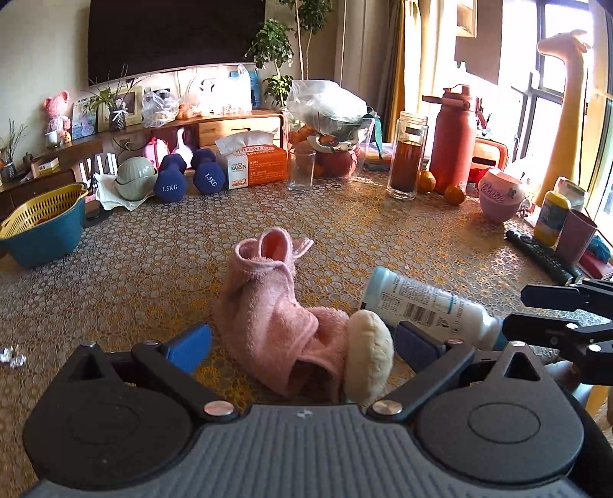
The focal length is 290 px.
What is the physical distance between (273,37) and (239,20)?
0.287m

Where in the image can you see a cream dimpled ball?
[368,356]

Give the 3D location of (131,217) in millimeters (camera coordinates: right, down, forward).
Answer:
(-317, -70, 457)

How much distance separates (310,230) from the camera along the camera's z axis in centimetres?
43.7

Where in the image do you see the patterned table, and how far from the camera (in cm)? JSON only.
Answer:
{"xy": [383, 238], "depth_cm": 42.9}

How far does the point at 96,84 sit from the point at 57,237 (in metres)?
1.762

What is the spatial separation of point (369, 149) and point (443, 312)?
1.946 ft

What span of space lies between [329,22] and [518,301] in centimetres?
202.4

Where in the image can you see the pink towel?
[268,307]

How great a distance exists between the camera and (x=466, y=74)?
1.691 m

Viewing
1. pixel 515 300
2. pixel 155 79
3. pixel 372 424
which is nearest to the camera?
pixel 372 424

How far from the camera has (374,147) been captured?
76.3 cm

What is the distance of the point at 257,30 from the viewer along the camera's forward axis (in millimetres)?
1402

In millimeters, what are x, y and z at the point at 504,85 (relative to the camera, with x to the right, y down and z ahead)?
(1751, -1484, 1700)

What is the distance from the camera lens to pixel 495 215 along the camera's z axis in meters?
0.497

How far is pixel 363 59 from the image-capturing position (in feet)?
4.910

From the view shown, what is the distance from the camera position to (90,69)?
1177 mm

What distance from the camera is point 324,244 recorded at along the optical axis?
40.8cm

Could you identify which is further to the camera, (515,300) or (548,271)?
(548,271)

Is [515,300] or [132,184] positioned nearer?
[515,300]
